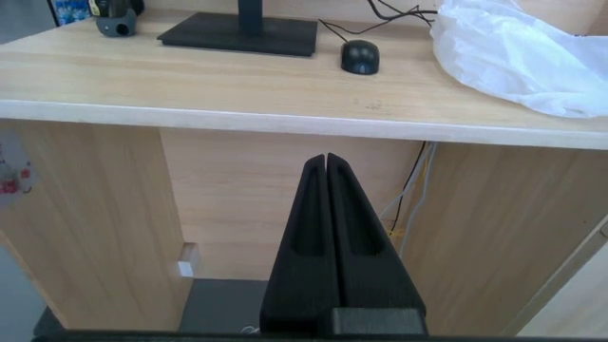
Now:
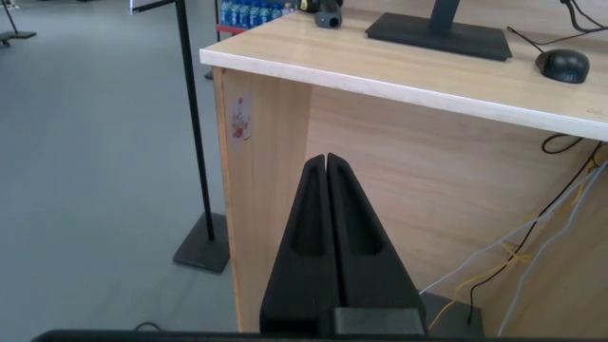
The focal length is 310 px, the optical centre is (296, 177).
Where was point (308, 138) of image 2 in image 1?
[166, 155]
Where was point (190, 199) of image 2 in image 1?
hidden
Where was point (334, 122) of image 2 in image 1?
[189, 133]
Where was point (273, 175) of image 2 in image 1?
[112, 209]
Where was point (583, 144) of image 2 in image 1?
hidden
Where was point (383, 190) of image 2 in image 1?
[261, 193]
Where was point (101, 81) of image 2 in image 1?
out of view
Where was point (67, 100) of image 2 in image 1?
out of view
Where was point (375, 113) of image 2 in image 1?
hidden
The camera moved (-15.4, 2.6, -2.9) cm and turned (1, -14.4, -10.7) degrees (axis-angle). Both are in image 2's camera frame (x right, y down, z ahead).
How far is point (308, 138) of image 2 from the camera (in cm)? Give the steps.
Same point in image 1: (166, 155)
Lens distortion: small
With the camera's turn undone = (166, 155) rotated by (-1, 14.4, 10.7) degrees = (255, 147)
Disparity in x = 255 − 308 = -53 px
Pixels from centre = 255 − 296 = -41 px
Depth = (focal length × move right − pixels from centre × move ahead) ÷ disparity = (310 × (-15.4) − (-41) × (-2.9)) ÷ (-53) = (-4774 − 118.9) ÷ (-53) = -4892.9 ÷ (-53) = 92.3 cm
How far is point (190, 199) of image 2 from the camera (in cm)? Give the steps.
Same point in image 1: hidden, so can't triangulate
Depth ≈ 146.9 cm
